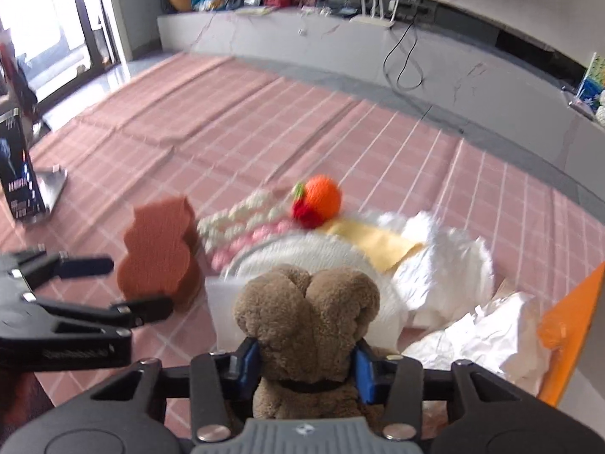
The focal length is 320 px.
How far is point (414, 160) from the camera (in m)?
0.394
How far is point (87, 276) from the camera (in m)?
0.216
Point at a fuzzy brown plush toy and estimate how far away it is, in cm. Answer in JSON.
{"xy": [308, 322], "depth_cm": 13.0}
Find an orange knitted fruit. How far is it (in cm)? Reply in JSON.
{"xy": [323, 194], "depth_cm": 30.3}
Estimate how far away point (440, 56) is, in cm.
106.8
